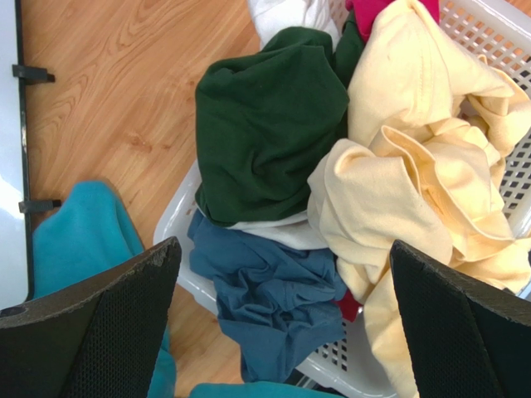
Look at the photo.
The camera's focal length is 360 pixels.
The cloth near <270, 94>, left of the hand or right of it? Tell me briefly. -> Left!
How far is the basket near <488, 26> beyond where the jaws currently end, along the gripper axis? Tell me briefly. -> 233 millimeters more.
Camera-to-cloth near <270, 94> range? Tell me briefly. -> 242 millimeters from the camera.
